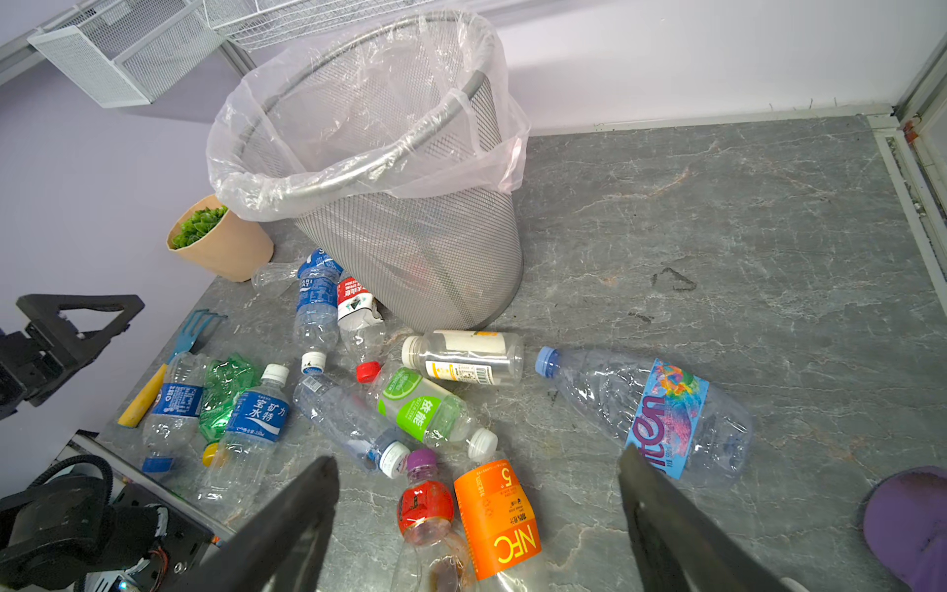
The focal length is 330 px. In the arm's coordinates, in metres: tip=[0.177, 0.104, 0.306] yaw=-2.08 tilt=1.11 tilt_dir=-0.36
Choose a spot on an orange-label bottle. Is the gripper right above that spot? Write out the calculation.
Orange-label bottle: pixel (494, 517)
Spot straight below the gripper: (563, 521)
Gap right in the picture ≈ -0.055 m
Gap up in the picture ≈ 0.002 m
Picture right, in the arm's axes = (cos(yaw), sin(yaw)) = (cos(-2.08), sin(-2.08)) = (-0.487, -0.873)
Picture up, in the arm's axes = (-sin(yaw), cos(yaw)) = (0.873, -0.487)
Move = gap right × picture right + gap up × picture up = -0.055 × (-0.487, -0.873) + 0.002 × (0.873, -0.487) = (0.029, 0.047) m
Goal = tip + move = (0.177, 0.104) + (0.029, 0.047) = (0.206, 0.151) m
Length of the move = √(0.029² + 0.047²) = 0.055 m
Lined up (within 0.02 m)? 0.055 ≥ 0.02, so no
